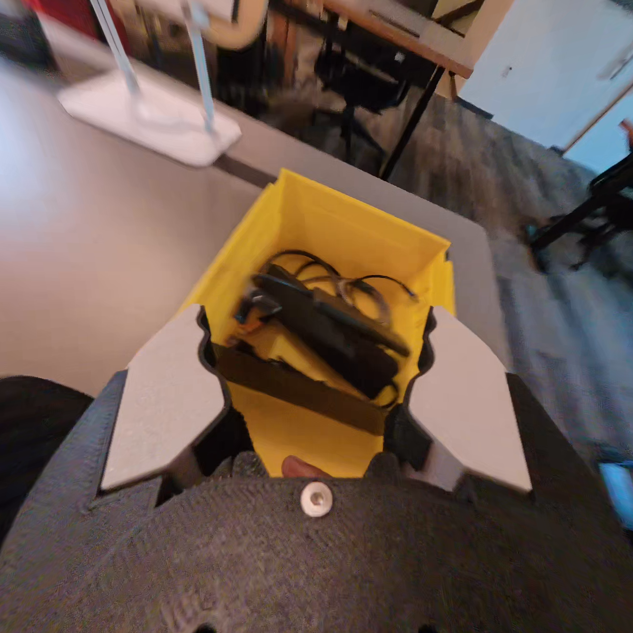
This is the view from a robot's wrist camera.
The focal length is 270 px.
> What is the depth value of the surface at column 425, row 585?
around 40 millimeters
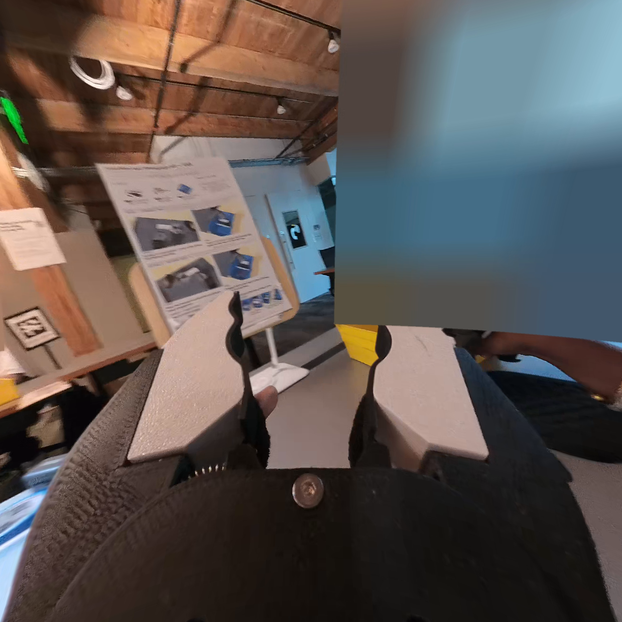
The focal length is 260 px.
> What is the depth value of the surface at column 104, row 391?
around 1709 millimeters
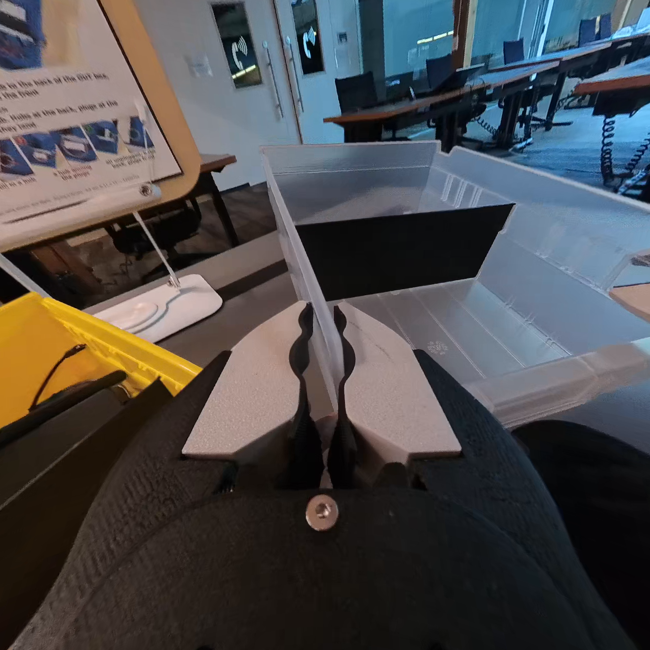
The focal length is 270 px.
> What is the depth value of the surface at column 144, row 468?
around 60 millimeters
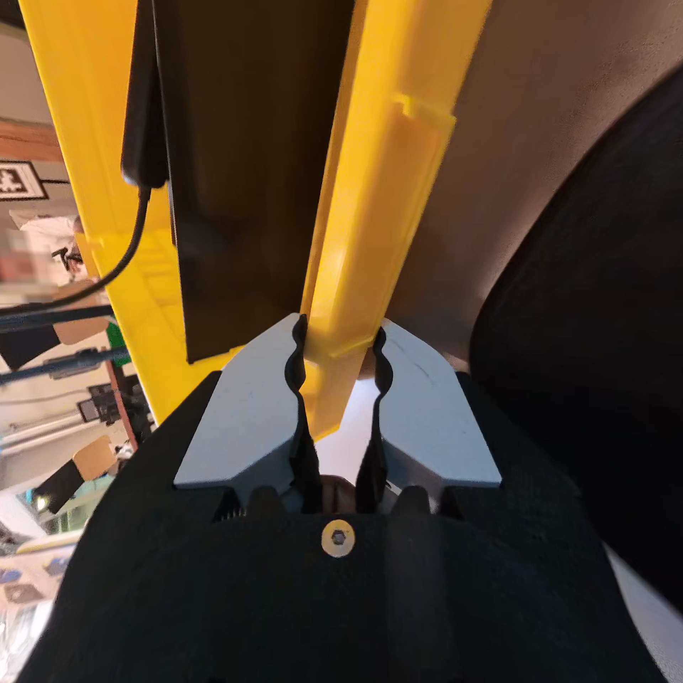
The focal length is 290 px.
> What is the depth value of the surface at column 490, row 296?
around 97 millimeters
